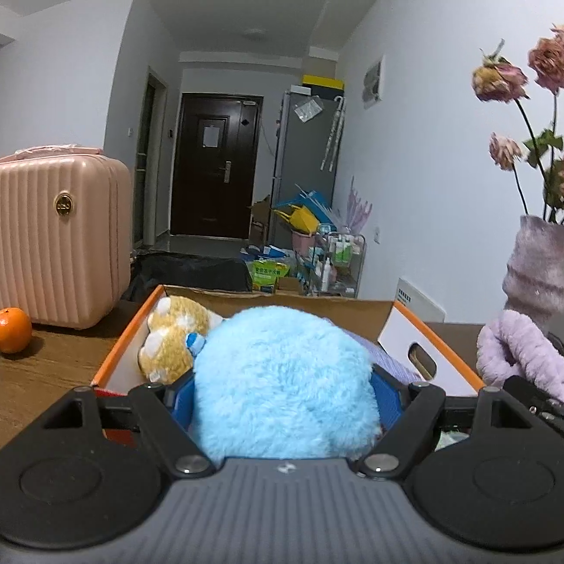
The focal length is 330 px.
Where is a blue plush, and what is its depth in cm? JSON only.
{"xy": [283, 386], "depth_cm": 11.7}
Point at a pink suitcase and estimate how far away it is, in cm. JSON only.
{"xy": [42, 220], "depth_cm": 31.2}
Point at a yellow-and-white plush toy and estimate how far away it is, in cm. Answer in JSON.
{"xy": [165, 359], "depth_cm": 26.6}
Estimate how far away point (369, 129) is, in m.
1.97
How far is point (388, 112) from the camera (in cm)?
165.1
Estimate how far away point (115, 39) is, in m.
1.77
